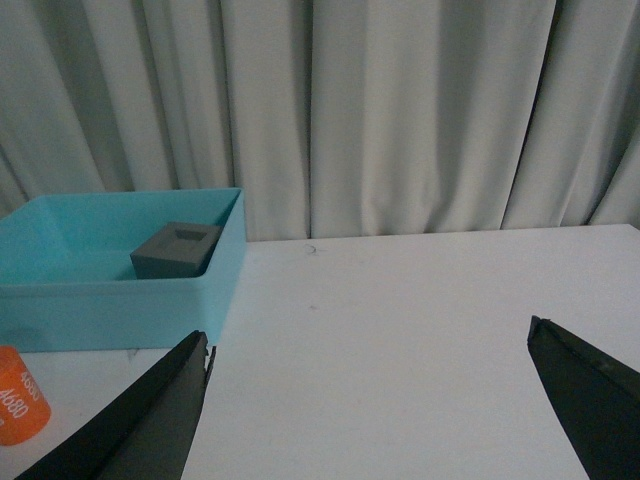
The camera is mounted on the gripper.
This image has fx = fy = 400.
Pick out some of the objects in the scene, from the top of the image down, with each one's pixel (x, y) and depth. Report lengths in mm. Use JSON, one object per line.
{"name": "gray curtain", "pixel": [333, 118], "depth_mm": 544}
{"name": "dark gray block", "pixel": [177, 250], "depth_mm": 487}
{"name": "orange cylindrical container", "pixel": [24, 410], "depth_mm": 349}

